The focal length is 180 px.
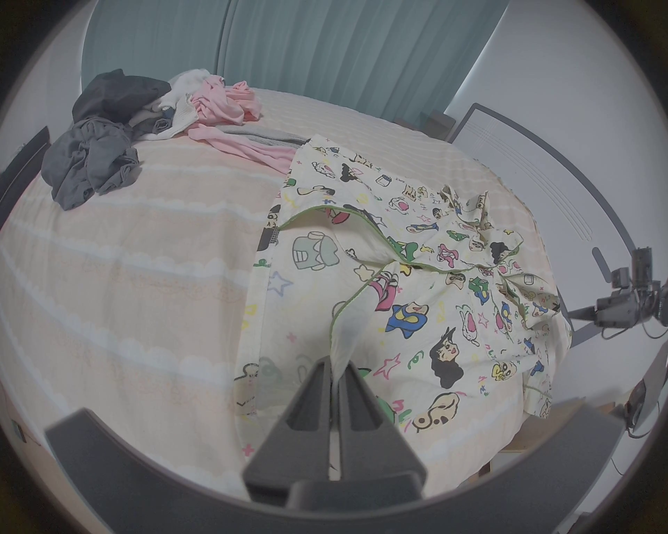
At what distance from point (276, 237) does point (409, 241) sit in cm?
16.1

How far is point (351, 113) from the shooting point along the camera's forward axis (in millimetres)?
748

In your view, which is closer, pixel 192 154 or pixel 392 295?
pixel 392 295

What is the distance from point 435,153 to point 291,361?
0.885 m

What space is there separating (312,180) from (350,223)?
0.097 meters

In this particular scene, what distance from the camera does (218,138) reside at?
23.1cm

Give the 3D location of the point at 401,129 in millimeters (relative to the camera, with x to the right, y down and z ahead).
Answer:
(382, -771, 824)

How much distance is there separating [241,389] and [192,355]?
4.2 cm

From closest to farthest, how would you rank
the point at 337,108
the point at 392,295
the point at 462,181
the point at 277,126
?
1. the point at 392,295
2. the point at 277,126
3. the point at 462,181
4. the point at 337,108

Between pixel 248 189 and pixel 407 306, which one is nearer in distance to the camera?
pixel 407 306

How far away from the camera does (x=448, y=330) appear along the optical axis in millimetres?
168

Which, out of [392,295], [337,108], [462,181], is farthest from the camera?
[337,108]

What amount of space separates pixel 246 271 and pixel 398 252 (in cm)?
15.4

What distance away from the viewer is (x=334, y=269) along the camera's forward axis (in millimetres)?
168

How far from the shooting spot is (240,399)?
9.2 cm

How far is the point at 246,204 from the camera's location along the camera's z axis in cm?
18.5

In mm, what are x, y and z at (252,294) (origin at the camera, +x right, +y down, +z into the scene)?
(-65, 22, 135)

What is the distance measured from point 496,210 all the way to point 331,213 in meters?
0.595

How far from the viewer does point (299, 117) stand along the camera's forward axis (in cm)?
45.2

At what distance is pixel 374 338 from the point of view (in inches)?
5.56

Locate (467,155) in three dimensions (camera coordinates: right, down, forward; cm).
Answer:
(65.3, -53.9, 66.2)

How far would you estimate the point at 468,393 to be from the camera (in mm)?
133

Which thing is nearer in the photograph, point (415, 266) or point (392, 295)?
point (392, 295)
